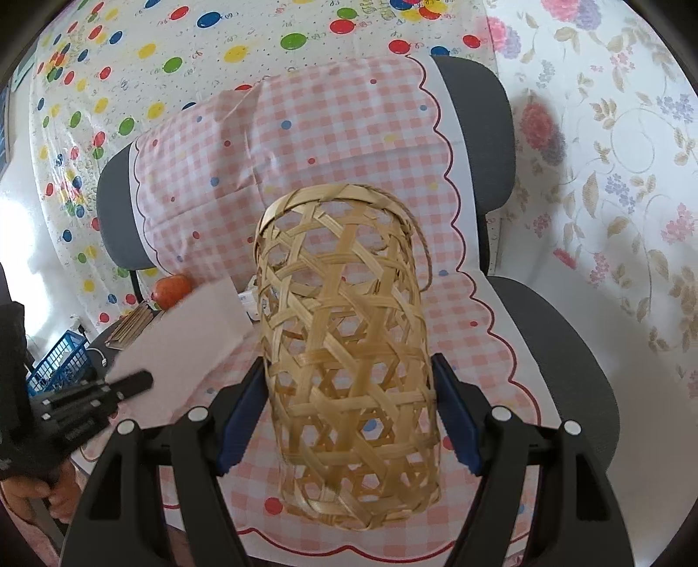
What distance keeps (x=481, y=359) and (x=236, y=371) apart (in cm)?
26.1

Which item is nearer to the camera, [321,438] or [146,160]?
[321,438]

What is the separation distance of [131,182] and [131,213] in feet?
0.206

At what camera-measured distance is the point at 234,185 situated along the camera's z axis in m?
0.351

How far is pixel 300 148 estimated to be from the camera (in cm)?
33.3

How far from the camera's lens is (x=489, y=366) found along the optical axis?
23.3 cm

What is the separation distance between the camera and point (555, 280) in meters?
0.473

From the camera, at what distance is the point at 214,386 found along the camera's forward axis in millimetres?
254

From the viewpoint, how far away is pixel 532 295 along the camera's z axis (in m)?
0.299

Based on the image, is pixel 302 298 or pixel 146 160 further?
pixel 146 160

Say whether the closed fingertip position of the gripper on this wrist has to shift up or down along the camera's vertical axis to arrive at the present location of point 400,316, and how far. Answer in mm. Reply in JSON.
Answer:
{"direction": "up", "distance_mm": 28}

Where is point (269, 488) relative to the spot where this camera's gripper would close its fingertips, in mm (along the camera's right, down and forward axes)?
(-63, 116, 36)

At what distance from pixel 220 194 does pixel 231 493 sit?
382 millimetres

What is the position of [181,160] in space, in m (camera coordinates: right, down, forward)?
(-0.272, -0.220, 0.338)

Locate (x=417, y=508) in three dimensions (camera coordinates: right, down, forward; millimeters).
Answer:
(27, 82, 77)

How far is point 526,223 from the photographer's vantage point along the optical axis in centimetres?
53.9

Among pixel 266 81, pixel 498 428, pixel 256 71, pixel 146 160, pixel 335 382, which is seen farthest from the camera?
pixel 256 71

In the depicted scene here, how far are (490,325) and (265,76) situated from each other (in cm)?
59.4

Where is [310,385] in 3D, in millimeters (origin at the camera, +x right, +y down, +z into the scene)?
(-13, 31, 87)

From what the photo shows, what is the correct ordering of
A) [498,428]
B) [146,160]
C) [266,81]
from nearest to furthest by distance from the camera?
1. [498,428]
2. [266,81]
3. [146,160]

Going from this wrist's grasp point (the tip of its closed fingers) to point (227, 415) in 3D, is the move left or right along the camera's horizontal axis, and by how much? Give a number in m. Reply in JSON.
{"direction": "left", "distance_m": 0.040}

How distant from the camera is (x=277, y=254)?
112 mm

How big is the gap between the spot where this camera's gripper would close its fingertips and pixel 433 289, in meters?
0.265

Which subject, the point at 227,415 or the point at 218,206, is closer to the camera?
the point at 227,415

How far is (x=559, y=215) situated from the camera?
415 mm

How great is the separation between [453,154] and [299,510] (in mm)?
401

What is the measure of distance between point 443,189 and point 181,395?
1.325 feet
